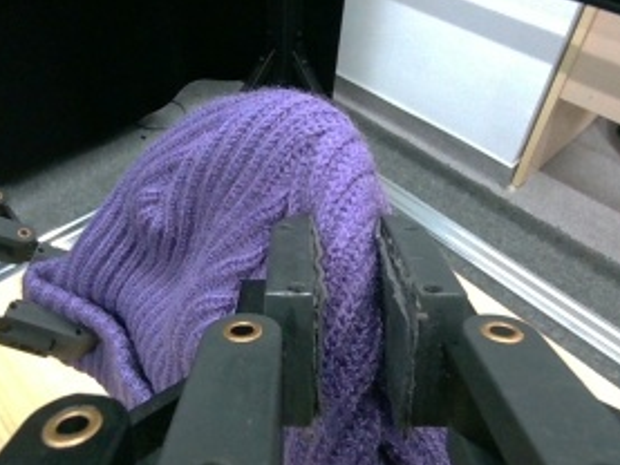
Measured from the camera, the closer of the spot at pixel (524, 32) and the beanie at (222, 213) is the beanie at (222, 213).
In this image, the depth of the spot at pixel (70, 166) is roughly 1501 millimeters.
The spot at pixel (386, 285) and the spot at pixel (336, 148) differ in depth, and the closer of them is the spot at pixel (386, 285).
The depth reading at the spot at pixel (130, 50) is 1383 millimeters.
